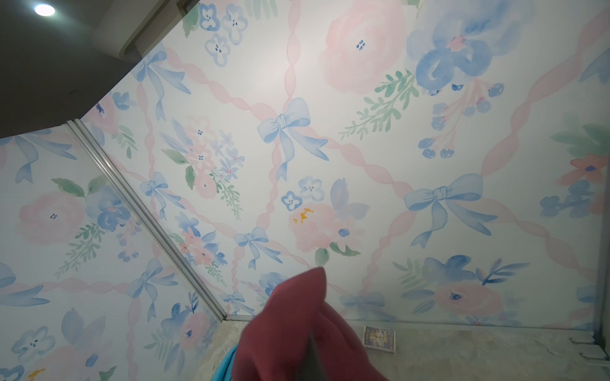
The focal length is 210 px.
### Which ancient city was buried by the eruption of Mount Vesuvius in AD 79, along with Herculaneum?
Pompeii

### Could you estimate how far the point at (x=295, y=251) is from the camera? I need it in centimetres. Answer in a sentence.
From where the picture was taken, the point at (x=295, y=251) is about 69.7 centimetres away.

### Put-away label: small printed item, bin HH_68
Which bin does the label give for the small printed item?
The label says it goes in bin HH_68.

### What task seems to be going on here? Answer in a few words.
Unclear, perhaps handling small items

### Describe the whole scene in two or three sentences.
The view shows walls covered in a pastel pattern of flowers, leaves, ribbons and bows. A dark pinkish-red shape sticks up at the bottom centre, with a bit of bright blue beside it. A small printed item rests near the foot of the wall, and a light shines at the top left.

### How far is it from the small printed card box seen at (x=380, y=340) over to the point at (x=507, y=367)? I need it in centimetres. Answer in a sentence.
distance from the small printed card box seen at (x=380, y=340) to the point at (x=507, y=367) is roughly 27.0 centimetres

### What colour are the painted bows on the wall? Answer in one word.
Blue

